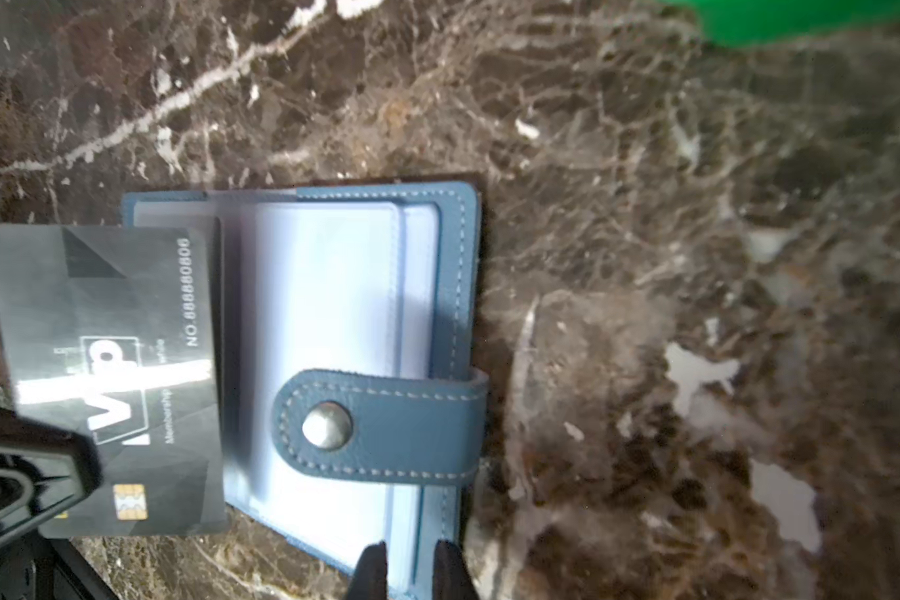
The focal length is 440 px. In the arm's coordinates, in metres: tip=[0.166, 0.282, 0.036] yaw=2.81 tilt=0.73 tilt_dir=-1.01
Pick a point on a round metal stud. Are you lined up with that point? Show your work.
Round metal stud: at (328, 424)
Going straight down, the gripper lands at: (453, 522)
Error right in the image ≈ -0.009 m
Error up in the image ≈ 0.030 m
Image right, in the arm's axes = (cos(yaw), sin(yaw)) = (cos(2.81), sin(2.81)) = (-0.946, 0.326)
Image up, in the arm's axes = (-sin(yaw), cos(yaw)) = (-0.326, -0.946)
Move = error right × image right + error up × image up = -0.009 × (-0.946, 0.326) + 0.030 × (-0.326, -0.946) = (-0.001, -0.031) m
Target = tip + move = (0.166, 0.282) + (-0.001, -0.031) = (0.165, 0.251) m
Distance to move = √((-0.001)² + (-0.031)²) = 0.031 m
Lined up (within 0.02 m)? 0.031 ≥ 0.02, so no
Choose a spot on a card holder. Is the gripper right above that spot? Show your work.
Card holder: at (346, 281)
Going straight down, the gripper lands at: (453, 522)
Error right in the image ≈ -0.026 m
Error up in the image ≈ 0.058 m
Image right, in the arm's axes = (cos(yaw), sin(yaw)) = (cos(2.81), sin(2.81)) = (-0.946, 0.326)
Image up, in the arm's axes = (-sin(yaw), cos(yaw)) = (-0.326, -0.946)
Move = error right × image right + error up × image up = -0.026 × (-0.946, 0.326) + 0.058 × (-0.326, -0.946) = (0.006, -0.063) m
Target = tip + move = (0.166, 0.282) + (0.006, -0.063) = (0.172, 0.219) m
Distance to move = √(0.006² + (-0.063)²) = 0.063 m
Lined up (within 0.02 m)? 0.063 ≥ 0.02, so no
